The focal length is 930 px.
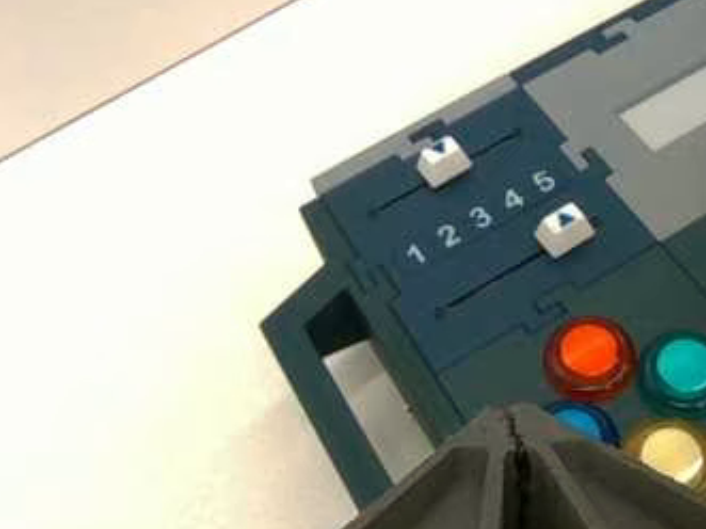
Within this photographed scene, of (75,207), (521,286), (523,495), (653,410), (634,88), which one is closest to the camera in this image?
(523,495)

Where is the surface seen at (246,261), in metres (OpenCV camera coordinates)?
(-0.054, -0.001, 0.488)

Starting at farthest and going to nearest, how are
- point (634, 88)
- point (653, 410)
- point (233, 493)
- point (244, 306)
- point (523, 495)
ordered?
point (244, 306), point (233, 493), point (634, 88), point (653, 410), point (523, 495)

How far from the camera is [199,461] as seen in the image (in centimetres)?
43.6

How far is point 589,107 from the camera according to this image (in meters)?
0.384

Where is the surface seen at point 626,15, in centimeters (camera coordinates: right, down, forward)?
(12.3, -11.2, 40.8)

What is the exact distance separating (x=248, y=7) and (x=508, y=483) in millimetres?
502

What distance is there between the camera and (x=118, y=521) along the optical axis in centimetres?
42.9

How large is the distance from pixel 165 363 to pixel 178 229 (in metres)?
0.080

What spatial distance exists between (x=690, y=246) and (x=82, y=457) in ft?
0.969

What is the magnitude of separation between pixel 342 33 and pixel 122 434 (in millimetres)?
265

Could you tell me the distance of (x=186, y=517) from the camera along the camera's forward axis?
16.65 inches

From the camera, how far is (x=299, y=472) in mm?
421

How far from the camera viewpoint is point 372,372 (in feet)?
1.396

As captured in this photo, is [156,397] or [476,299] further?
[156,397]

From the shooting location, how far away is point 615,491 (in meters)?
0.100

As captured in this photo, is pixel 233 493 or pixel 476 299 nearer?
pixel 476 299

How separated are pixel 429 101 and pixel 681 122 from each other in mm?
176

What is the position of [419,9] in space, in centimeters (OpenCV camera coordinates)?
(4.1, -15.3, 55.7)

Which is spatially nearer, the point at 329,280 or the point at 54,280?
the point at 329,280

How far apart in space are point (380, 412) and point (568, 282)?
0.382ft

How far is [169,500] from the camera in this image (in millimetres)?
429

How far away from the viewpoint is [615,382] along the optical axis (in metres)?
0.314
